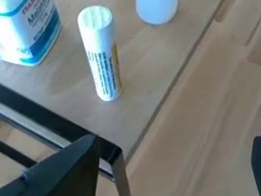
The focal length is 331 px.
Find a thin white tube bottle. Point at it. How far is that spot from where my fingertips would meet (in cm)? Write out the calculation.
Where the fingertips would meet: at (182, 152), depth ~ 11.0 cm
Thin white tube bottle: at (99, 51), depth ~ 18.1 cm
Forward = object depth - fingertip depth = 18.1 - 11.0 = 7.1 cm
Right of the fingertips ~ -3.9 cm
Down from the fingertips ~ -4.3 cm
Straight-line distance = sqrt(forward**2 + right**2 + down**2) = sqrt(7.1**2 + (-3.9)**2 + (-4.3)**2) = 9.2 cm
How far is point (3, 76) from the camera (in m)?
0.239
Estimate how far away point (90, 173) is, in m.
0.092
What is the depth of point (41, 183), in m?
0.071
